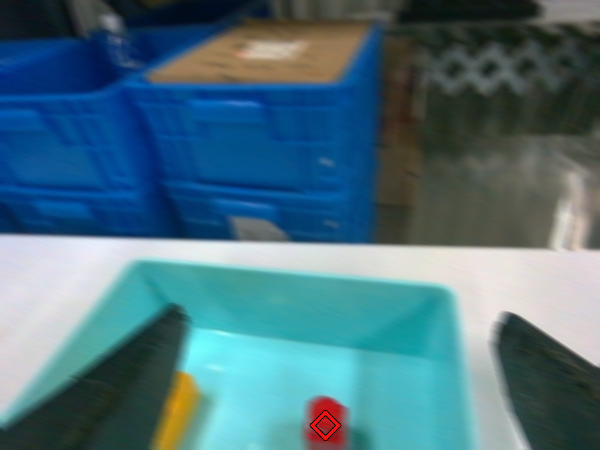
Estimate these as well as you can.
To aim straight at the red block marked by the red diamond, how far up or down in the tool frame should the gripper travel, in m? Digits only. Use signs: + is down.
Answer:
0.192
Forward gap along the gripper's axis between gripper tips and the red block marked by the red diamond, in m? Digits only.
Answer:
0.093
